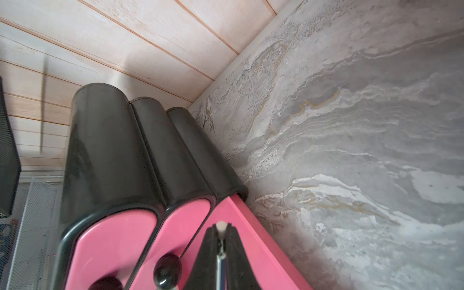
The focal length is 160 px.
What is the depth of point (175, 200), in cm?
14.2
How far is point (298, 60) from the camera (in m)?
0.197
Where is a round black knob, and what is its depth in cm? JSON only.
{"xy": [168, 267], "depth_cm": 17.2}
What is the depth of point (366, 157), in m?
0.143
